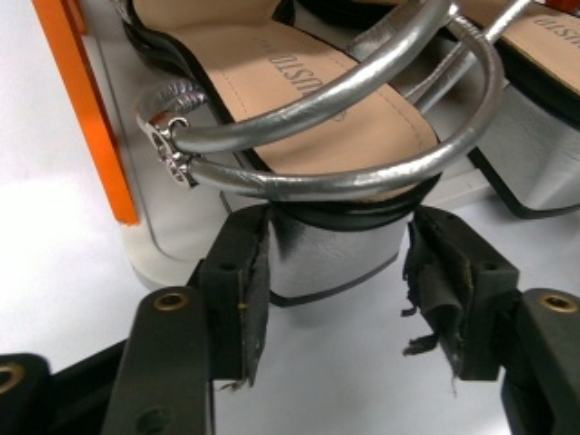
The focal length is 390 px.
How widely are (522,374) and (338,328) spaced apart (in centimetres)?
7.7

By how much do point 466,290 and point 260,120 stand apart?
0.166 ft

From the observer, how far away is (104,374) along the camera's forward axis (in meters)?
0.07

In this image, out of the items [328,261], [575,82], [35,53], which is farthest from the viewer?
[35,53]

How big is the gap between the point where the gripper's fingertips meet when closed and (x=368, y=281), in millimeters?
42

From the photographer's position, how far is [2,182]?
156 mm

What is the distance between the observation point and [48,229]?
14.7 centimetres

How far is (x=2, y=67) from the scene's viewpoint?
0.19m

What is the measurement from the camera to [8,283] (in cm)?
13.6

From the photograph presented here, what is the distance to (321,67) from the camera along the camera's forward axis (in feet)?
0.34

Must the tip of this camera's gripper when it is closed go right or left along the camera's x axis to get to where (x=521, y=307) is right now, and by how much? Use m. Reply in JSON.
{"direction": "right", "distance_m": 0.025}

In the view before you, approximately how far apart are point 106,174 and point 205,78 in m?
0.05

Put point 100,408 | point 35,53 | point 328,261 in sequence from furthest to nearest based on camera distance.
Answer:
point 35,53 → point 328,261 → point 100,408

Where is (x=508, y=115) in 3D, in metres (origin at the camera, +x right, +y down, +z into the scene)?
(0.083, -0.039, 0.144)

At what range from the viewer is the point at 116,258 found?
14.4 cm

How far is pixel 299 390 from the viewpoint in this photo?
12.6 centimetres

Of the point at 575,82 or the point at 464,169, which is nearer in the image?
the point at 575,82

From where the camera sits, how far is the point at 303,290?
0.347ft

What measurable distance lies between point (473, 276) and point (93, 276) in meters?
0.12

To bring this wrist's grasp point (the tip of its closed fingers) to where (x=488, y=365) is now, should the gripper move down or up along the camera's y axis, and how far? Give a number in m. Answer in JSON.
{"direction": "down", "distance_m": 0.021}

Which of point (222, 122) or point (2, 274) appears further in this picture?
point (2, 274)

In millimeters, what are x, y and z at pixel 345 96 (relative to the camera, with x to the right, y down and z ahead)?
(10, -22, 73)

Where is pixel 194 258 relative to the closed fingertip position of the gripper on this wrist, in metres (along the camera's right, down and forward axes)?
(-0.047, 0.006, 0.023)

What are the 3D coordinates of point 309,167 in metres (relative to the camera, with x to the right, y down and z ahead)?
(0.004, -0.011, 0.083)

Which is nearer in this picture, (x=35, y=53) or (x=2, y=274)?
(x=2, y=274)

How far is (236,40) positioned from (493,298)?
10.0 centimetres

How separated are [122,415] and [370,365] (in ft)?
0.33
